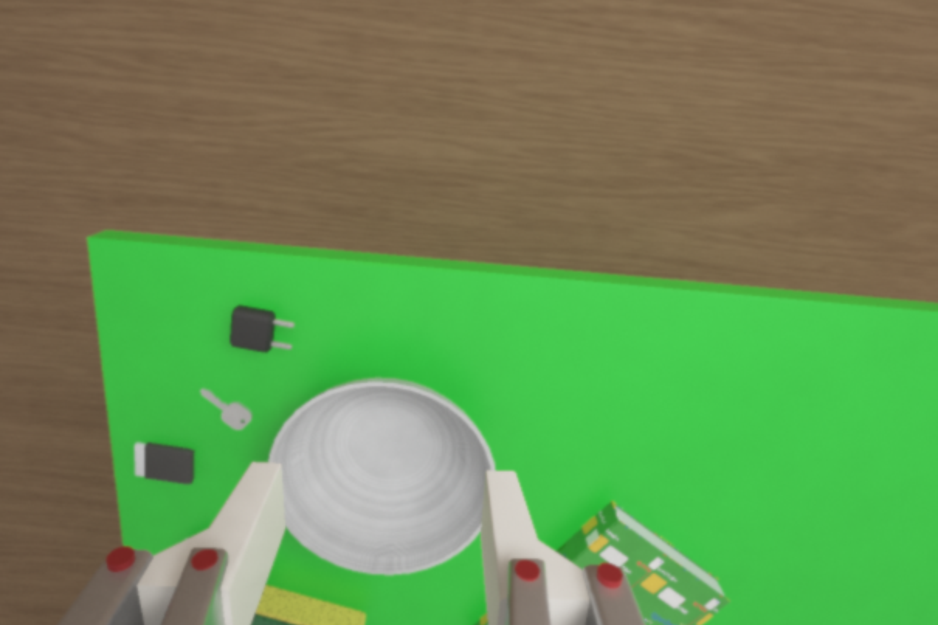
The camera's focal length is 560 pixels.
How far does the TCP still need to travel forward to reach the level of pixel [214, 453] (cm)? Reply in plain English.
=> Counting only the direction the gripper points, pixel [214, 453] is ahead of the jaw tips by 30.2cm.
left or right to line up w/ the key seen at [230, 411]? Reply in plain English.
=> With the gripper as reference, the key seen at [230, 411] sits to the left.
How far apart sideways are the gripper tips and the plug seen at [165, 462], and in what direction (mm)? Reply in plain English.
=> With respect to the gripper tips, the lateral displacement of the plug seen at [165, 462] is 224mm left.
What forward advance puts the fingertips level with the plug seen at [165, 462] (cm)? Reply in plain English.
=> In the gripper's forward direction, the gap from the tips to the plug seen at [165, 462] measures 29.5cm.
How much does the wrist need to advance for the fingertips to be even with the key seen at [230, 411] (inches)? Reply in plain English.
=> Measured along the approach axis, the fingertips are short of the key seen at [230, 411] by 11.8in.
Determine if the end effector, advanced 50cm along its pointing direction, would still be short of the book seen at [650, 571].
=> No
